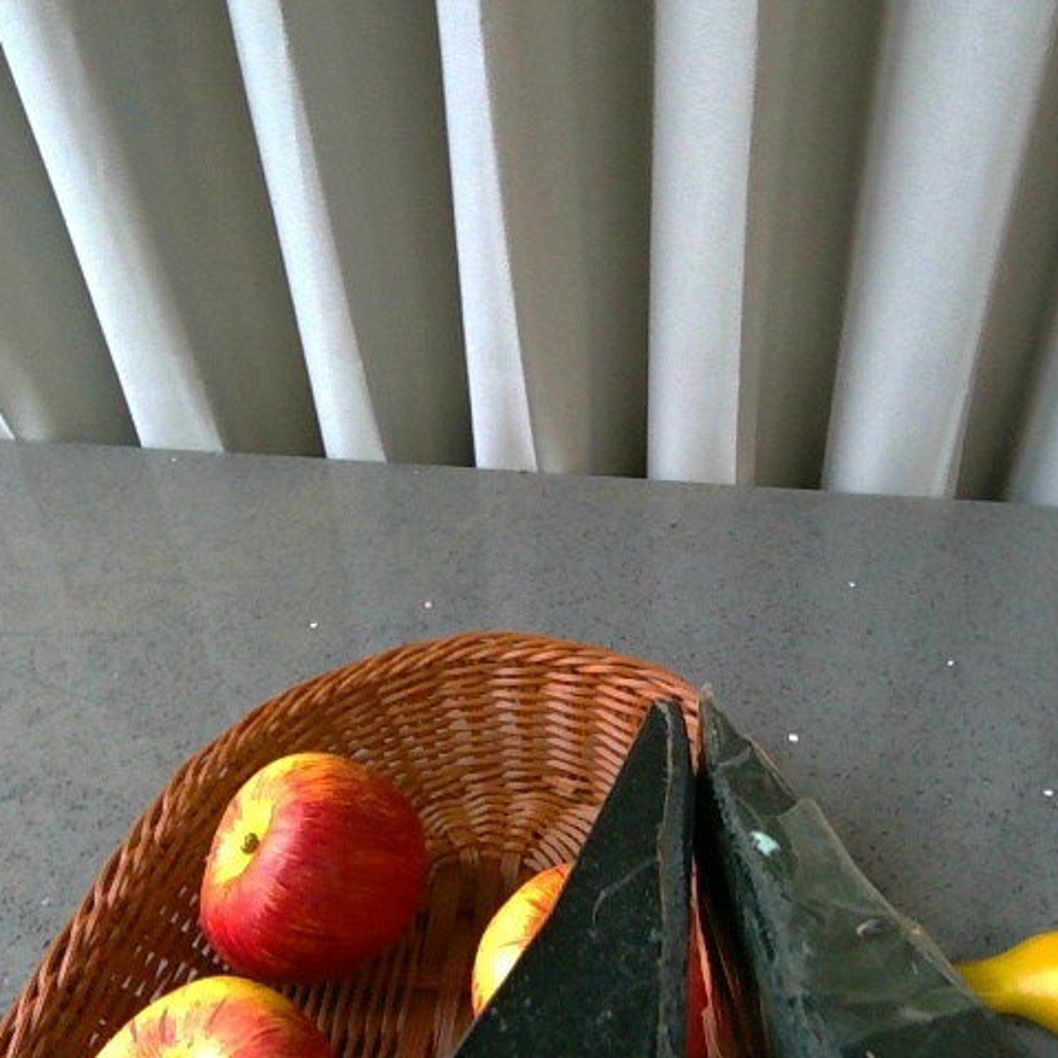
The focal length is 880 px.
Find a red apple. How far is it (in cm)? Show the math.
Pixel: (318, 860)
Opposite edges: (312, 752), (312, 979)
Size in the image = 979 - 752 = 227 px
Physical size ≈ 7.1 cm
Distance from the camera = focal length * physical size / size in the image = 880 * 7.1 / 227 = 27.5 cm
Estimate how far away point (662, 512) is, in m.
0.618
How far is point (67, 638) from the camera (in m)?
0.507
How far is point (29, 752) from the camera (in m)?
0.431
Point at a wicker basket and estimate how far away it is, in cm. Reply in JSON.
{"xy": [503, 728], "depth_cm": 38.6}
